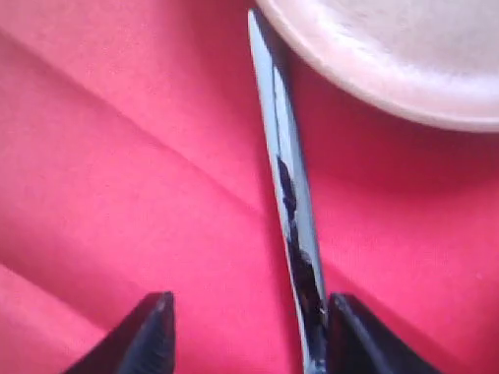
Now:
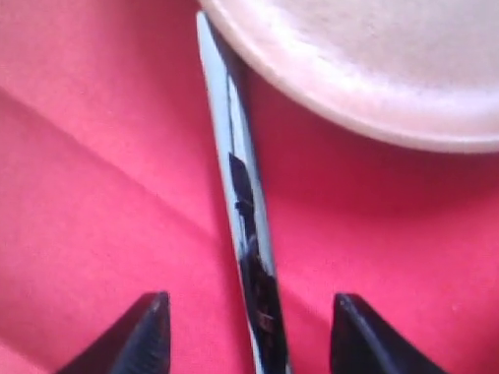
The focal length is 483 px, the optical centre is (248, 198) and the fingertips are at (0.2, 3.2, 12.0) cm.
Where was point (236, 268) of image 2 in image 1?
[282, 241]
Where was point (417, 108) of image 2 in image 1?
[447, 93]
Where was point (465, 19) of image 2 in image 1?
[486, 14]
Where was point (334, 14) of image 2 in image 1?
[371, 10]
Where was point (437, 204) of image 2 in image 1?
[463, 181]
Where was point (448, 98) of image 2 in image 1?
[473, 85]
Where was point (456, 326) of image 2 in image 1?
[481, 293]
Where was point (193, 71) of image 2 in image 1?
[245, 64]
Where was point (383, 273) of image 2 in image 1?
[412, 245]
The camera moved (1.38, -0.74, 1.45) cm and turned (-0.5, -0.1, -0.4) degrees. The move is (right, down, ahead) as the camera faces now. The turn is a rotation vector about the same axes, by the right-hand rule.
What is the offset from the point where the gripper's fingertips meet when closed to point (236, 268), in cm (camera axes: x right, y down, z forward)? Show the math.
Match in image 1: (282, 241)
Lens distortion: small
With the camera's turn undone = (282, 241) rotated by (0.5, 0.1, 0.4) degrees = (283, 237)
Disparity in x = 283 - 236 = 47 px
Pixels from centre = 283 - 248 = 35 px
Depth = (focal length * move right - pixels from centre * move ahead) / disparity = (483 * 1.38 - 35 * 1.45) / 47 = (666.54 - 50.75) / 47 = 615.79 / 47 = 13.1 cm
Right of the camera = (x - centre x) * depth / focal length = (236 - 248) * 13.1 / 483 = -0.3 cm
Down from the camera = (y - centre y) * depth / focal length = (268 - 198) * 13.1 / 483 = 1.9 cm
Offset = (right, down, depth) - fingertips = (-0.3, 1.9, 13.1) - (0.2, 3.2, 12.0) = (-0.5, -1.3, 1.1) cm
Between the fingers? no
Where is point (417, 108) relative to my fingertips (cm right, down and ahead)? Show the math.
Match in image 1: (447, 93)
Lens distortion: small
With the camera's turn undone = (447, 93) rotated by (0.5, 0.1, 0.4) degrees = (449, 90)
Disparity in x = 449 - 417 = 32 px
Pixels from centre = 449 - 248 = 201 px
Depth = (focal length * move right - pixels from centre * move ahead) / disparity = (483 * 1.38 - 201 * 1.45) / 32 = (666.54 - 291.45) / 32 = 375.09 / 32 = 11.7 cm
Right of the camera = (x - centre x) * depth / focal length = (417 - 248) * 11.7 / 483 = 4.1 cm
Down from the camera = (y - centre y) * depth / focal length = (108 - 198) * 11.7 / 483 = -2.2 cm
Offset = (right, down, depth) - fingertips = (4.1, -2.2, 11.7) - (0.2, 3.2, 12.0) = (3.9, -5.4, -0.3) cm
Between the fingers? no
